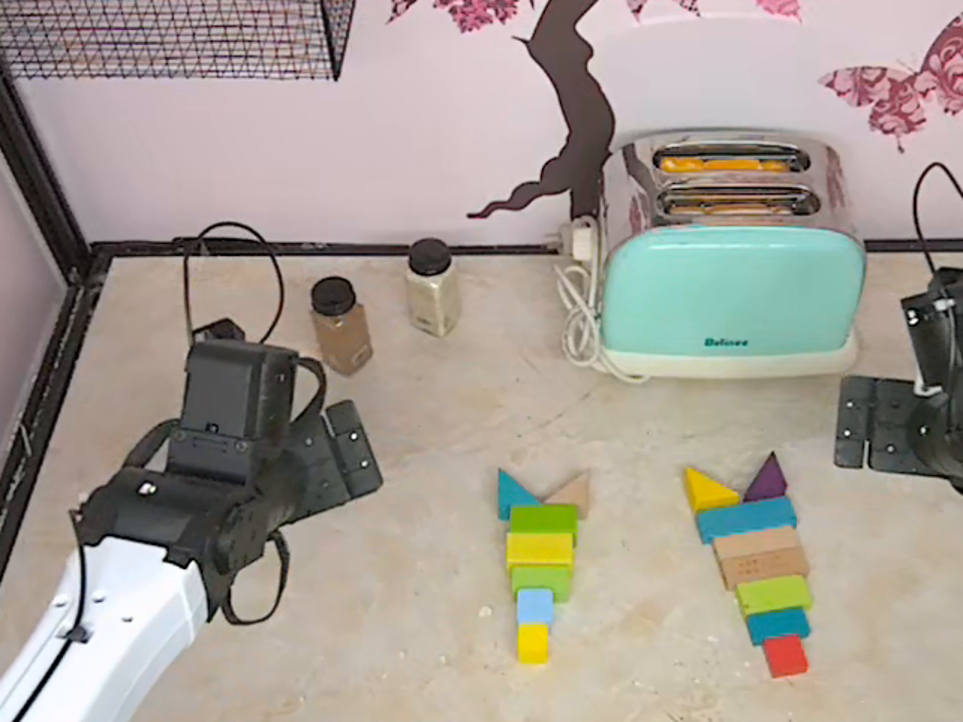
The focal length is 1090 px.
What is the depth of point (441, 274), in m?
1.098
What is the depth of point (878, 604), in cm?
96.5
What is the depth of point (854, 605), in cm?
96.7
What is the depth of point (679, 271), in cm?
102.1
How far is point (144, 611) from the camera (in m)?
0.516
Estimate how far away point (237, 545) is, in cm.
58.6
